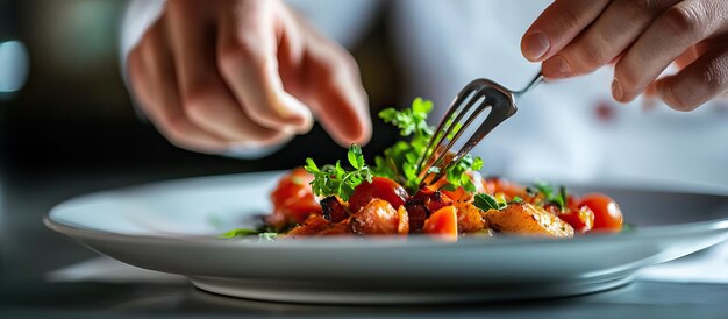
the surface at (670, 2) / the silver fork at pixel (455, 119) distance ... 11.1 centimetres
straight-line distance the plated food at pixel (423, 197) to the surface at (597, 40) ... 10.1 centimetres
the plated food distance from viewpoint ... 60.3 centimetres
the silver fork range from camera ... 64.6 centimetres
depth reading for the cherry tomato at pixel (379, 192) ... 60.3 centimetres
spatial distance the cherry tomato at pixel (379, 192) to the surface at (291, 257) ... 11.4 centimetres
the surface at (670, 2) distance from viewpoint ... 60.5 centimetres
depth at the surface at (597, 40) ... 60.3 centimetres
